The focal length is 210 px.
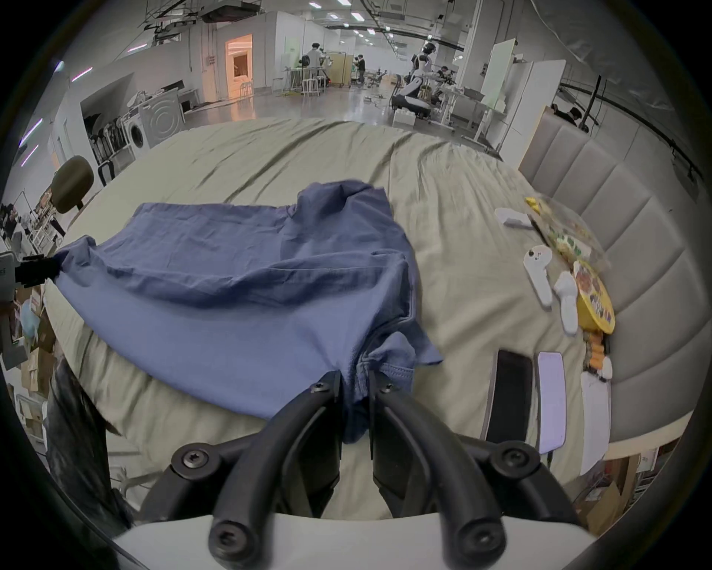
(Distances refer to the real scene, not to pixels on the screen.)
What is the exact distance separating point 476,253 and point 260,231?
0.374 meters

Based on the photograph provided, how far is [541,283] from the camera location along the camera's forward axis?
0.980ft

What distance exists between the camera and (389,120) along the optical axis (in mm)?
2631

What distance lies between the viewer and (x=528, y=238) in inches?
15.72

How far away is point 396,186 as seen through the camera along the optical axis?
0.424 meters

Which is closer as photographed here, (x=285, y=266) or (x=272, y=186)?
(x=285, y=266)

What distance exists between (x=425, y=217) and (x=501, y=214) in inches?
8.92

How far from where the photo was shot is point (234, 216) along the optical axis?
0.320 m

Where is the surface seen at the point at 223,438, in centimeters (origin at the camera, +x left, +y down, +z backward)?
(14.2, 16.3, -15.5)

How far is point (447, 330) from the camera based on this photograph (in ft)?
0.831

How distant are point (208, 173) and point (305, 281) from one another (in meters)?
0.466

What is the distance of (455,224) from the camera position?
37.6 cm

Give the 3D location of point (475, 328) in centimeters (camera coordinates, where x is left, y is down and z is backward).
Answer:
(-16.4, 6.0, -25.8)

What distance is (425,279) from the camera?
11.59 inches

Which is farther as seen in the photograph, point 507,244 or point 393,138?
point 393,138

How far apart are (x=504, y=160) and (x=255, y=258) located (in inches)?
131.97

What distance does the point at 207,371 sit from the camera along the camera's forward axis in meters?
0.181

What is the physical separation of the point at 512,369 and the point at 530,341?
0.247 feet

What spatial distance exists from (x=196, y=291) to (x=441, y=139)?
39.35 inches

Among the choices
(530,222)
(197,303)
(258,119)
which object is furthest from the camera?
(258,119)

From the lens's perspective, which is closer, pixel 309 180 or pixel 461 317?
pixel 461 317

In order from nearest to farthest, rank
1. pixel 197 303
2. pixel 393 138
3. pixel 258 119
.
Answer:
1. pixel 197 303
2. pixel 393 138
3. pixel 258 119

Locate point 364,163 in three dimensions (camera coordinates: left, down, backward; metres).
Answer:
(-0.021, -0.308, -0.474)
